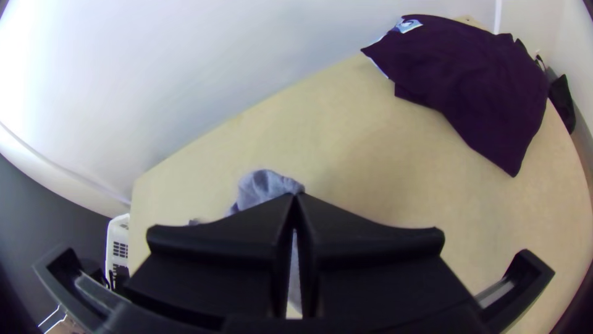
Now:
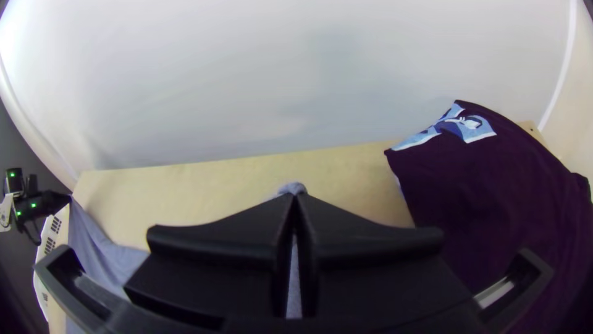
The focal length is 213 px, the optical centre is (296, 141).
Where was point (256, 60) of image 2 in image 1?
[271, 29]
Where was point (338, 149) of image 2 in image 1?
[339, 64]
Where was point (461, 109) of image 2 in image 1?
[403, 19]
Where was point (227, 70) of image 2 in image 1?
[253, 41]
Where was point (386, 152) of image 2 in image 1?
[362, 49]
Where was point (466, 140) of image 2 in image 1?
[402, 32]
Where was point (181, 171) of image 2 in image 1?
[240, 118]
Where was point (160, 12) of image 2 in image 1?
[196, 18]
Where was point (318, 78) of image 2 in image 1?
[312, 29]
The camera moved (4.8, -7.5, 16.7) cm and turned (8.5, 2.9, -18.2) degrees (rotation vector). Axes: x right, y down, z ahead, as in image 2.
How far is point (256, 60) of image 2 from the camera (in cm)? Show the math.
Match in image 1: (271, 29)
Lens distortion: too large to triangulate
Depth by eye ~ 27.5 cm
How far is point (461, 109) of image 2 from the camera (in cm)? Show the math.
Match in image 1: (403, 19)
Lens distortion: too large to triangulate
Depth by eye ~ 20.0 cm
